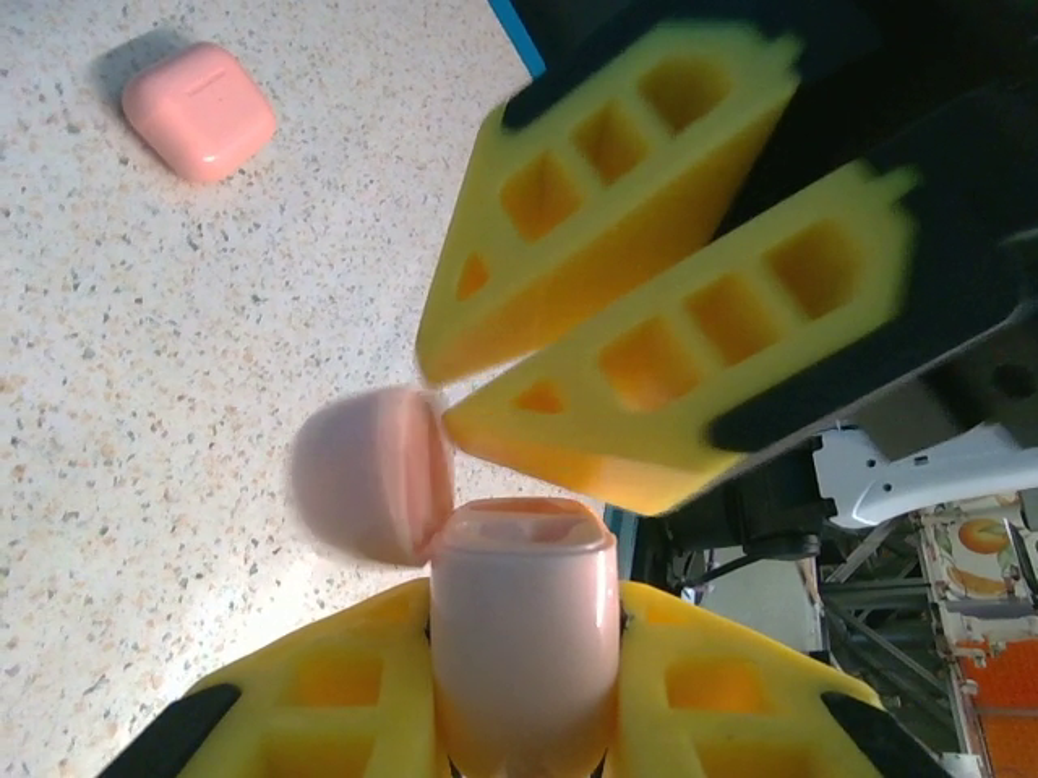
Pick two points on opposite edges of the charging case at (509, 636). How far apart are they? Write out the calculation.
Actual span: about 2.1 cm
Edge pixels: (428, 636), (620, 636)
Apparent span = 620 - 428 = 192 px
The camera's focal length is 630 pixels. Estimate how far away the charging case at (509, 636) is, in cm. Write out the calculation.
Distance = focal length * actual span / apparent span = 630 * 2.1 / 192 = 6.9 cm
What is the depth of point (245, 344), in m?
0.257
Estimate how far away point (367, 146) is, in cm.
34.9
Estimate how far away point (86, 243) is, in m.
0.215
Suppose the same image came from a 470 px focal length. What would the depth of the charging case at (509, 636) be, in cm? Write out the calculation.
Distance = focal length * actual span / apparent span = 470 * 2.1 / 192 = 5.1 cm
